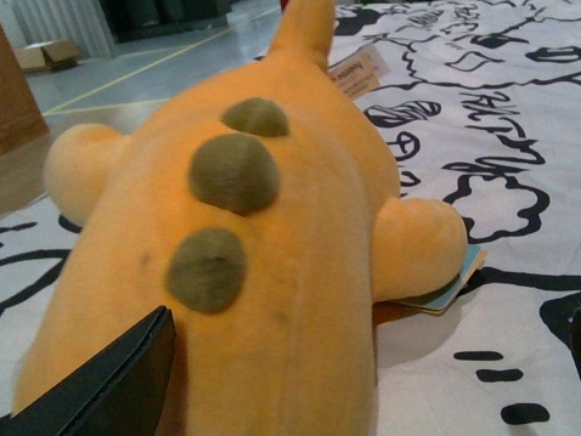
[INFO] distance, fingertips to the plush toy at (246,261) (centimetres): 3.3
